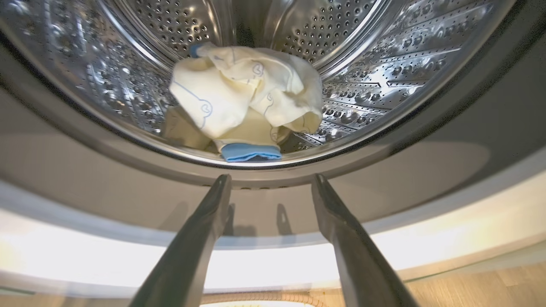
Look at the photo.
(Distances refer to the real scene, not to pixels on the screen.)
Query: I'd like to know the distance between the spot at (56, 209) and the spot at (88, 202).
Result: Best guess: 19 millimetres.
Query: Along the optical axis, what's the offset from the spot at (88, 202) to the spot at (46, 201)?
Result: Something like -22 millimetres.
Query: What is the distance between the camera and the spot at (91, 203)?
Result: Maybe 141 millimetres.
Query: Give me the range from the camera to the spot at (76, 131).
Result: About 157 millimetres from the camera.
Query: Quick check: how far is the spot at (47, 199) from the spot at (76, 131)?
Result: It comes to 60 millimetres.
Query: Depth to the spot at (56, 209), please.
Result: That's 123 millimetres.
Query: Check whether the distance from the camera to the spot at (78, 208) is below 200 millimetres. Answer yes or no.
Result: yes
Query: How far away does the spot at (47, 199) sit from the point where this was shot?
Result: Somewhere near 120 millimetres.
